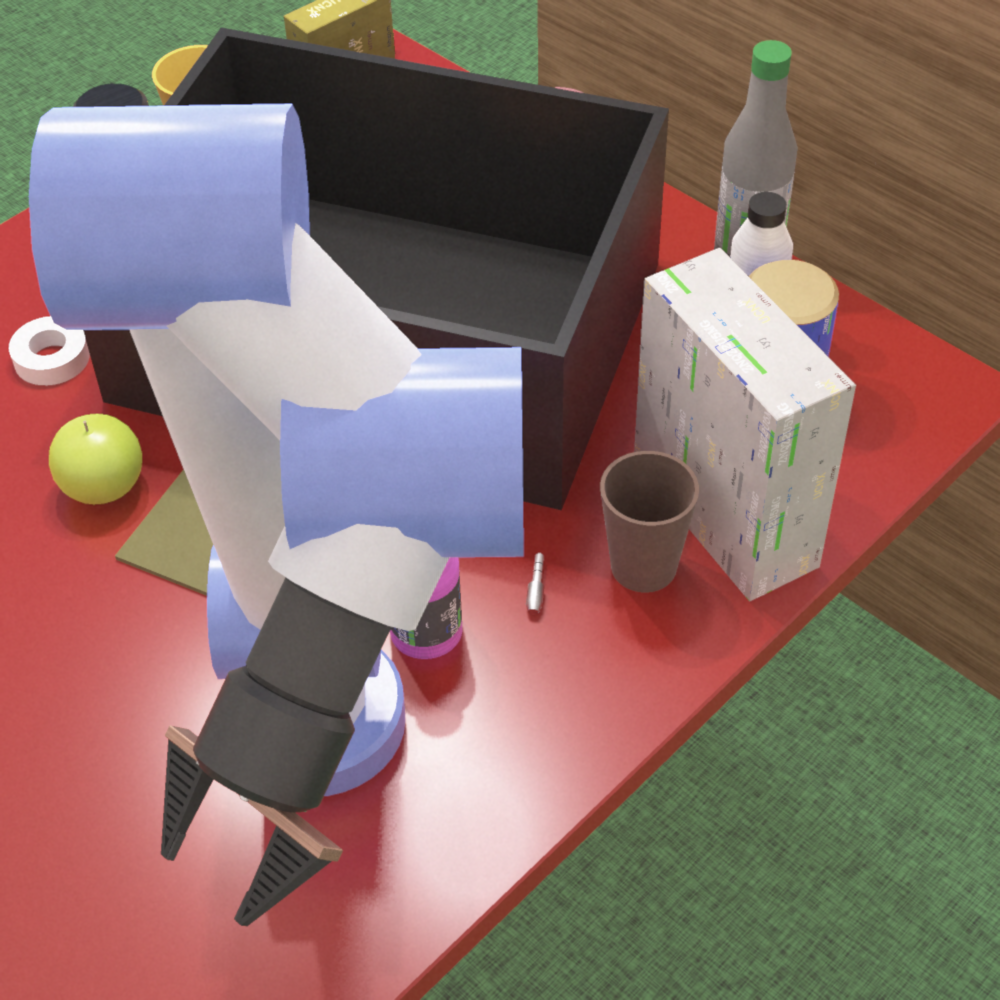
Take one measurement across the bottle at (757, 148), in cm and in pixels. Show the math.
Physical size ≈ 5.9 cm
Endpoints: (724, 145), (796, 153)
Size in pixels = √((796 - 724)² + (153 - 145)²) = 72 px
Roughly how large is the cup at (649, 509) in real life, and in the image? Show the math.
Physical size ≈ 10.7 cm
Endpoints: (649, 451), (649, 591)
Size in pixels = 591 - 451 = 140 px
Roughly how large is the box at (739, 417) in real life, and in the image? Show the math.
Physical size ≈ 21.1 cm
Endpoints: (643, 302), (827, 523)
Size in pixels = √((827 - 643)² + (523 - 302)²) = 288 px
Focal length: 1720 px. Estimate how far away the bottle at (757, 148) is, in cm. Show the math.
Depth = focal length · physical size / size in pixels = 1720 · 5.9 / 72 = 140.9 cm
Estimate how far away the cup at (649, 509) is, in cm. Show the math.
Depth = focal length · physical size / size in pixels = 1720 · 10.7 / 140 = 131.5 cm
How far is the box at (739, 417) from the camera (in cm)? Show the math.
Depth = focal length · physical size / size in pixels = 1720 · 21.1 / 288 = 126.0 cm
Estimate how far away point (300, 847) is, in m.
0.74
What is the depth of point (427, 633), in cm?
124.1
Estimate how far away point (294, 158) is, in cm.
73.9
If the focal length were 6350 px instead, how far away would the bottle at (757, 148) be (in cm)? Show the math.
Depth = focal length · physical size / size in pixels = 6350 · 5.9 / 72 = 520.3 cm
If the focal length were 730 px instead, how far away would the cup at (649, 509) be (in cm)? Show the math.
Depth = focal length · physical size / size in pixels = 730 · 10.7 / 140 = 55.8 cm
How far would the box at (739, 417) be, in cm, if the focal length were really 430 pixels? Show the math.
Depth = focal length · physical size / size in pixels = 430 · 21.1 / 288 = 31.5 cm
